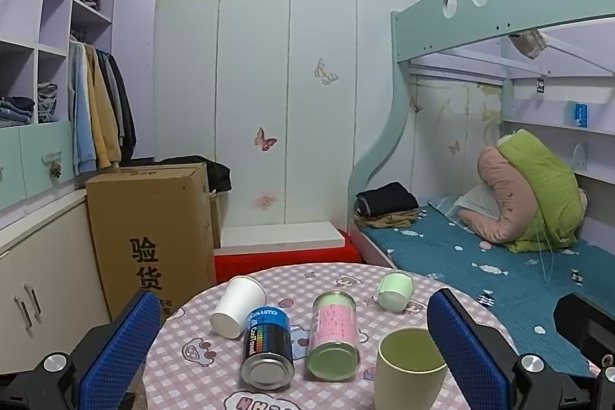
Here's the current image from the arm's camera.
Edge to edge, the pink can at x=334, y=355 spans 6.2 centimetres.
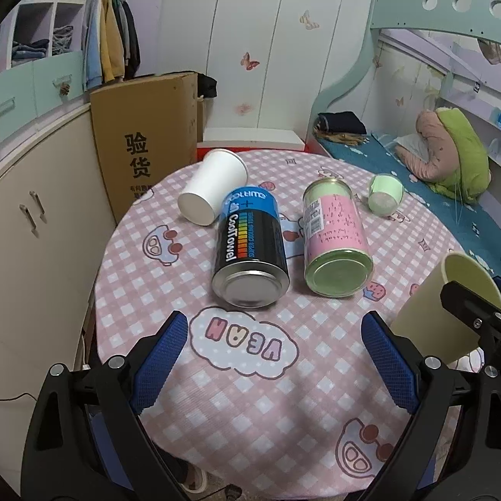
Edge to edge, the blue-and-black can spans 5.8 centimetres.
